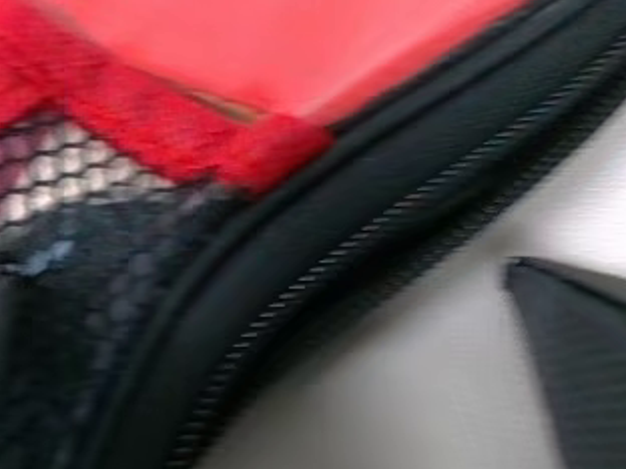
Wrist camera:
The spot at (237, 83) has a depth from the camera of 0.10m.
The distance from the spot at (486, 453) to the spot at (422, 401) is 0.01m.
Seen from the camera, of the spot at (95, 413) and the spot at (422, 401) the further one is the spot at (422, 401).
The spot at (466, 223) sits 0.11m from the camera.
The spot at (59, 301) appears at a camera distance of 0.09m.
The camera depth at the spot at (322, 147) is 0.10m.
